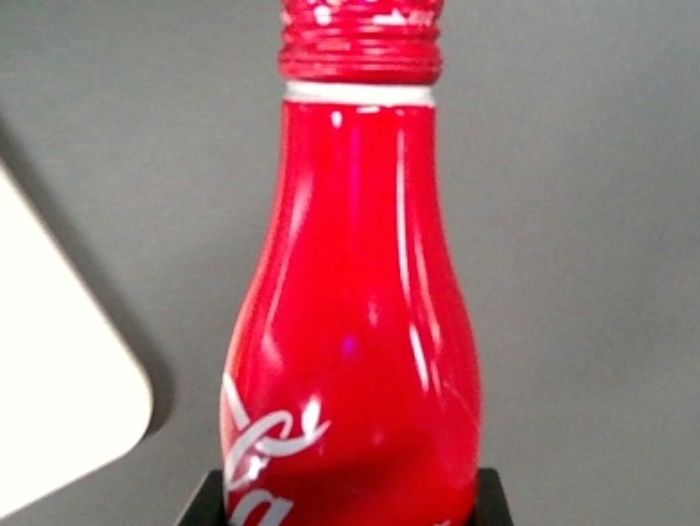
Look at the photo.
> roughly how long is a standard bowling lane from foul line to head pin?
About 18 m (60 ft)
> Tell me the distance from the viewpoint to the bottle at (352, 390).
4.4 inches
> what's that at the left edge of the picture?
It's a flat white object with a rounded corner.
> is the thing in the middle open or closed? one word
Closed
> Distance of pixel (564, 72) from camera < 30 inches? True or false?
true
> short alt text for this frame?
Red bottle over a grey surface
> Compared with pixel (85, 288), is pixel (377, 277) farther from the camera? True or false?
false
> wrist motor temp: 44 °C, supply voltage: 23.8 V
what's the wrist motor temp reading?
44 °C
